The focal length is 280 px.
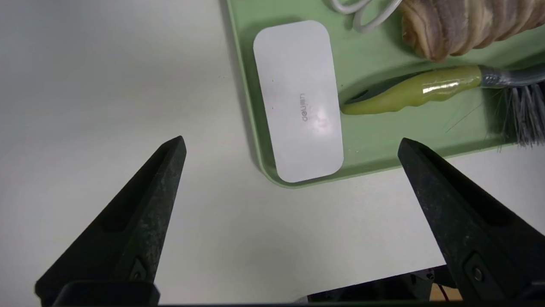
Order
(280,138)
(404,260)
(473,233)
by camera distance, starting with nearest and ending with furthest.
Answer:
(473,233)
(280,138)
(404,260)

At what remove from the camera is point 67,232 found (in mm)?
271

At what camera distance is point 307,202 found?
0.930 feet

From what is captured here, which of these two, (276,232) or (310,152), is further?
(276,232)

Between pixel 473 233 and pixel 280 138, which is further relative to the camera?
pixel 280 138

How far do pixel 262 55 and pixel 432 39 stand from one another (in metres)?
0.133

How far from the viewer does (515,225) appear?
7.5cm

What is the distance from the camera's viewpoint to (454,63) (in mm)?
255

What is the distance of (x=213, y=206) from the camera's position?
276 millimetres

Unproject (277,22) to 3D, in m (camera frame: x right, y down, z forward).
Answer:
(0.004, -0.110, 0.233)

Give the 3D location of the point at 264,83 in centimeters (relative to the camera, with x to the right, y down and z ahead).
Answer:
(-0.6, -5.5, 21.9)

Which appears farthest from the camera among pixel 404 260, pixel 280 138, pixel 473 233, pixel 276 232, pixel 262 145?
pixel 404 260

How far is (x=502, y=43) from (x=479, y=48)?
0.047 metres

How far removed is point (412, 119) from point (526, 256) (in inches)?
8.72

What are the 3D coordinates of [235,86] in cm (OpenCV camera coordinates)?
(-3.3, -6.0, 24.7)

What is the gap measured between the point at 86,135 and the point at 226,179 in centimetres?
13.3

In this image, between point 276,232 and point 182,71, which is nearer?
point 182,71

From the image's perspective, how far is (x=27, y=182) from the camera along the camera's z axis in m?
0.255

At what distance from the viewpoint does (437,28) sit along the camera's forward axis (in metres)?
0.210

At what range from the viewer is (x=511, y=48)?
25.6cm

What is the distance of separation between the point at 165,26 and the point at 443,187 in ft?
0.761

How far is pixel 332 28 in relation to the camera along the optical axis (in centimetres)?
23.8

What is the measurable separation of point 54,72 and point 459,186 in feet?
0.967
